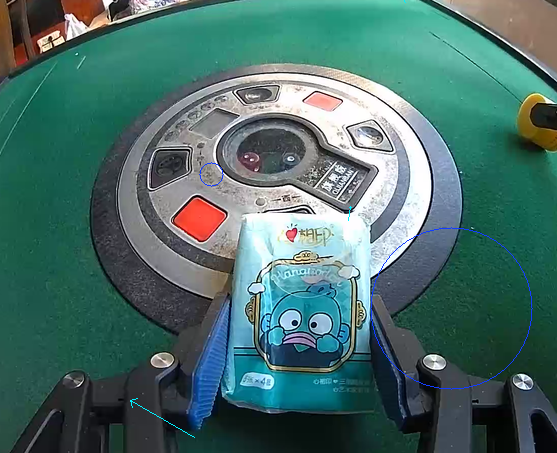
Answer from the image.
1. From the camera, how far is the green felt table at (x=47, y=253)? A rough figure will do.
6 inches
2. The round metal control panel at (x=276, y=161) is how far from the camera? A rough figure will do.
7 inches
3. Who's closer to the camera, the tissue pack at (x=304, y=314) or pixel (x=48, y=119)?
the tissue pack at (x=304, y=314)
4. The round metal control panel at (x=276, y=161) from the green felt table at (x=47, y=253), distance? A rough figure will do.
6 inches
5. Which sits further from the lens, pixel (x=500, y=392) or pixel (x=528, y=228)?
pixel (x=528, y=228)
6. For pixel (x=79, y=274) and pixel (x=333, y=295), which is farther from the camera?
pixel (x=79, y=274)
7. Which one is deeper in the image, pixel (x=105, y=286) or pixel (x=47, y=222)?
pixel (x=47, y=222)
